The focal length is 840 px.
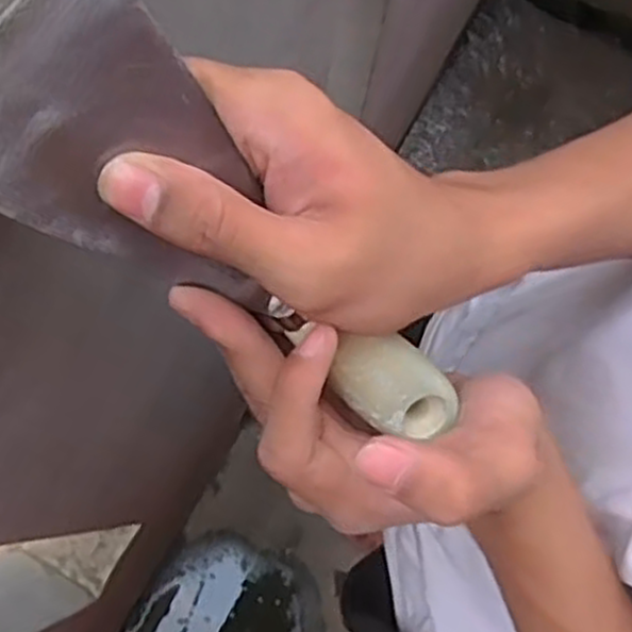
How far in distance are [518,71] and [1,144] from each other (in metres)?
1.660

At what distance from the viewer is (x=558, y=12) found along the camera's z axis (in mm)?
1738

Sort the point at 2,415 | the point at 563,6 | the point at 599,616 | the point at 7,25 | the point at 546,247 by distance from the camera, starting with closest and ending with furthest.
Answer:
1. the point at 7,25
2. the point at 546,247
3. the point at 599,616
4. the point at 2,415
5. the point at 563,6

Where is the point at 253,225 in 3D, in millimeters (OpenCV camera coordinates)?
(-17, -25, 228)

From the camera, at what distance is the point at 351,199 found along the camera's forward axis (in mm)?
233

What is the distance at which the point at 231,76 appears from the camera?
22.6 cm

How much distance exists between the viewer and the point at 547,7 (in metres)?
1.768

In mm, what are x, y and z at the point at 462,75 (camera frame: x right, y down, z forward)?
(296, -490, 1718)

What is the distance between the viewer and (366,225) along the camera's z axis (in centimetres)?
23.6

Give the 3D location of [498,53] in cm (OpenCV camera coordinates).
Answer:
(36.9, -53.4, 172.4)

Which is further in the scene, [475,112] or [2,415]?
[475,112]

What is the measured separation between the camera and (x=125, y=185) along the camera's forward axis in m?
0.223

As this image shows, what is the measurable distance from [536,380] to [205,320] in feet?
0.687

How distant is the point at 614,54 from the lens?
1745mm

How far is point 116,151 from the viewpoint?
0.225 m

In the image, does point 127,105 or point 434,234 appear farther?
point 434,234

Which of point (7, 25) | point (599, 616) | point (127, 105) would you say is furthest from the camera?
point (599, 616)

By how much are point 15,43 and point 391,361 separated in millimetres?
153

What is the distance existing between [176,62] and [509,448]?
15.6 cm

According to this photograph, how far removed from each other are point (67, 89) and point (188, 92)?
0.033 meters

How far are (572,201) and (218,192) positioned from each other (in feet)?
0.437

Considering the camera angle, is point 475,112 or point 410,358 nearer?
point 410,358

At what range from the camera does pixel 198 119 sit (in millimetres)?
231
